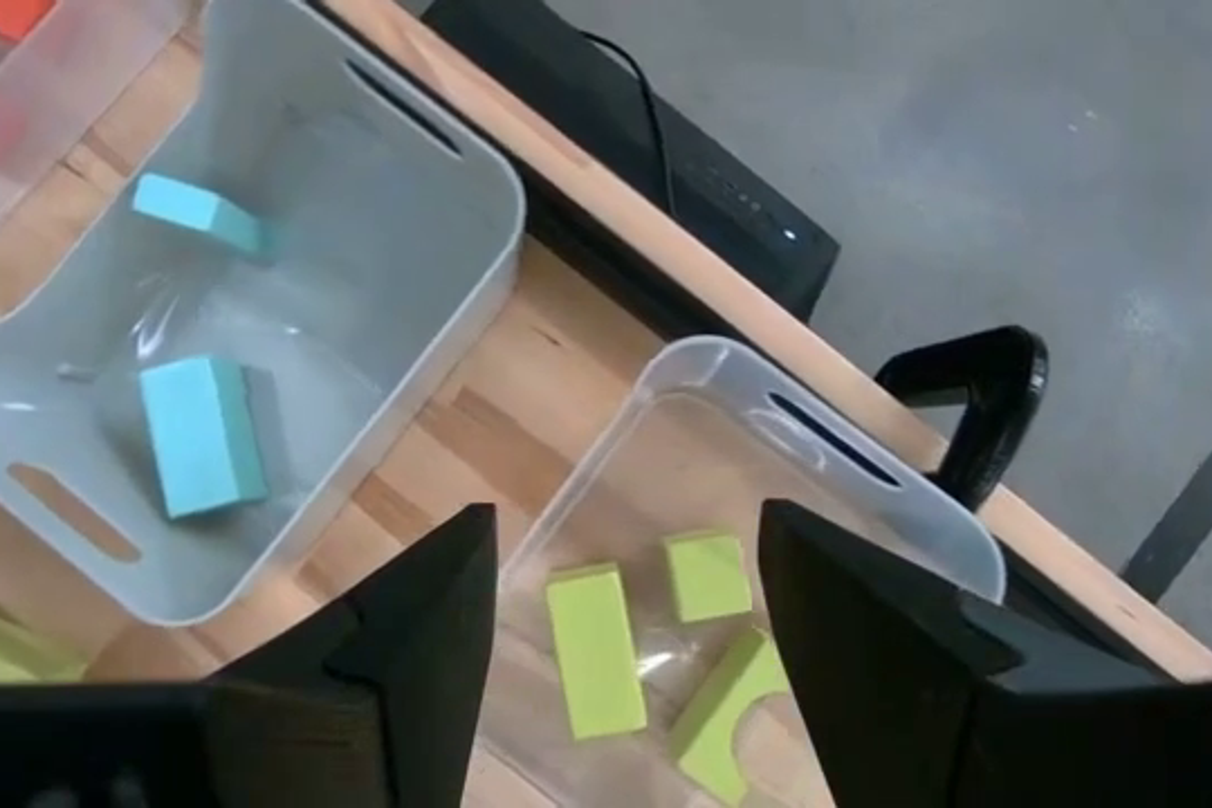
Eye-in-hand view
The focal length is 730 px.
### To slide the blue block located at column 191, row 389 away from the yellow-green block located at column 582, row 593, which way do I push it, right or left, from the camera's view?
Left.

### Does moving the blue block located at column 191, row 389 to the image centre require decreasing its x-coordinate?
No.

